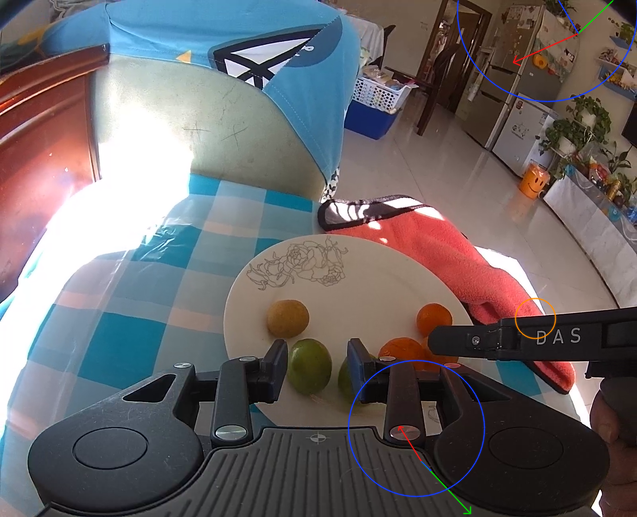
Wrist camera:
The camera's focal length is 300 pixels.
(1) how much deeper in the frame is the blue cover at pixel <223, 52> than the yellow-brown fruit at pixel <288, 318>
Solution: 3.4cm
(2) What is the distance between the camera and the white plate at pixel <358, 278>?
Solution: 26.8cm
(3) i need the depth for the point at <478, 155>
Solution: 221.4cm
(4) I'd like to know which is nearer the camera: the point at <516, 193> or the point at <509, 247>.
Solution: the point at <509, 247>
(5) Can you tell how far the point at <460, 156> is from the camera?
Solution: 197.5cm
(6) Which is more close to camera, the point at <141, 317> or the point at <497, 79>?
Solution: the point at <141, 317>
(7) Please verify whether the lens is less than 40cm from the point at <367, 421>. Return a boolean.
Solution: true
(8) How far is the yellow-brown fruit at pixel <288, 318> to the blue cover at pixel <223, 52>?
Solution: 27.0cm
